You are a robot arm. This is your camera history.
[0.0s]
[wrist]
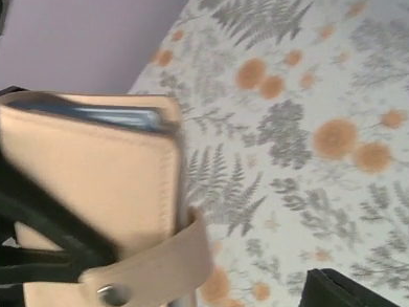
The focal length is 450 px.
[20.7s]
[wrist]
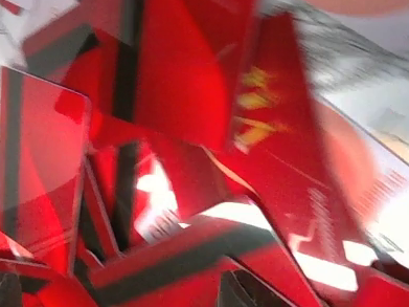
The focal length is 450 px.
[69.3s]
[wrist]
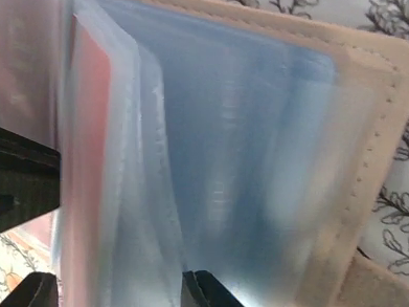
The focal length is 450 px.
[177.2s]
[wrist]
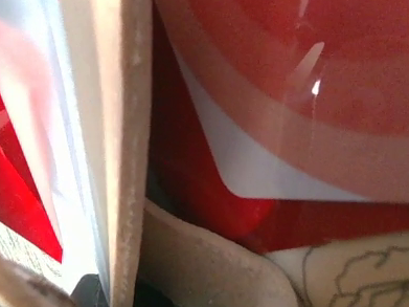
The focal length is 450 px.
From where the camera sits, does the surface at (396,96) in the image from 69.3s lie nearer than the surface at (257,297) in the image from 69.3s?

yes

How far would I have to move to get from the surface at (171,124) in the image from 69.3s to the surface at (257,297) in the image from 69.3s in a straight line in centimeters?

4 cm

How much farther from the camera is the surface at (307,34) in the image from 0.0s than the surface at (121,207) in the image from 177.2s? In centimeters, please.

46 cm

